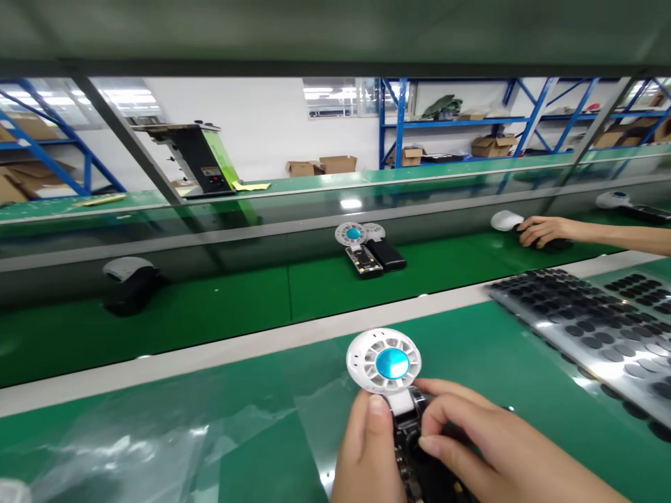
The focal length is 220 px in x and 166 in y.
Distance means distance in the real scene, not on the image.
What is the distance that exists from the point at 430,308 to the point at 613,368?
0.20 metres

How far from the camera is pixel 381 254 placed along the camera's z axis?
0.41 meters

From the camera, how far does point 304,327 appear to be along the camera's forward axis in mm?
311

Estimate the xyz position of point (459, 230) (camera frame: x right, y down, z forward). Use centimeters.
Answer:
(31.5, -7.0, 52.6)

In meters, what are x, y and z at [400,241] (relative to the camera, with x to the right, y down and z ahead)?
(0.152, -0.031, 0.493)

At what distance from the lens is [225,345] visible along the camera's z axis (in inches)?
11.99

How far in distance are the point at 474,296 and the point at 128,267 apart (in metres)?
0.60

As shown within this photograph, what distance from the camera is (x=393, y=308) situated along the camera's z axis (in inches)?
12.78

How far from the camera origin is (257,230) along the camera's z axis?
1024mm

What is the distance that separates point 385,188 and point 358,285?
334.8cm

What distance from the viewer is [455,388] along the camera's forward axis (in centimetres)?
16.5

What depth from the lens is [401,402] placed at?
0.17m

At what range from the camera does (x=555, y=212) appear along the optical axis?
1.23 m

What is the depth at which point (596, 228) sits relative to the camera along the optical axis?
1.129ft

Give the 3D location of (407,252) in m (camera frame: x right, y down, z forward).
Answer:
(0.153, 0.003, 0.447)
